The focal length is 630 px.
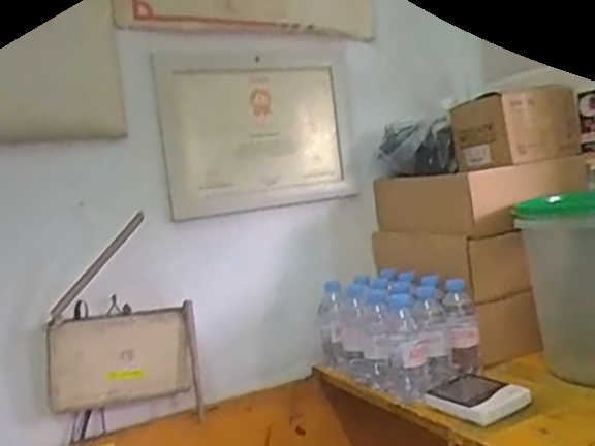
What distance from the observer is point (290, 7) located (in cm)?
108.0

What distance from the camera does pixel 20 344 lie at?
0.870m

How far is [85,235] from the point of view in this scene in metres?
0.995

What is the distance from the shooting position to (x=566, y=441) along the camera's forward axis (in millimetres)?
697

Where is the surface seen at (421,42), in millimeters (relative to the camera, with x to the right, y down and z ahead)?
(231, -334, 1168)

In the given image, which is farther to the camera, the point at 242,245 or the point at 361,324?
the point at 242,245

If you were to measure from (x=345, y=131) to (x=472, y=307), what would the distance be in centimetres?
40.0

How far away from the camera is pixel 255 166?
105.0 cm

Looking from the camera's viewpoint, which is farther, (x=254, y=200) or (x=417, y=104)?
(x=417, y=104)

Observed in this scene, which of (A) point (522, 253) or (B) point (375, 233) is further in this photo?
(B) point (375, 233)

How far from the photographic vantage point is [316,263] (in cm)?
113.3

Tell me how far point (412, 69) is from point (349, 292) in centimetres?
45.6

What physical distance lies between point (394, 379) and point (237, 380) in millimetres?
307

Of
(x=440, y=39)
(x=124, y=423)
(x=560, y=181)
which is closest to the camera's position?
(x=124, y=423)

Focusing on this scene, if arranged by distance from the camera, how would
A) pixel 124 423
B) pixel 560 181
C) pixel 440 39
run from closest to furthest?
1. pixel 124 423
2. pixel 560 181
3. pixel 440 39

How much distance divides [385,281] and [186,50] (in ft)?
1.613

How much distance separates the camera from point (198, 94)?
0.992m

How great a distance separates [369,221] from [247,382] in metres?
0.365

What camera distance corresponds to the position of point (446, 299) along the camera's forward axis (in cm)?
92.2

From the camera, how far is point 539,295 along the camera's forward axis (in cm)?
91.7

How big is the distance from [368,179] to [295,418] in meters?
0.443

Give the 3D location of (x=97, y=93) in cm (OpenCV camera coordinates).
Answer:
(-29.4, -19.1, 92.7)

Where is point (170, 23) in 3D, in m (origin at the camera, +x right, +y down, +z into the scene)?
(-0.194, -0.306, 0.966)
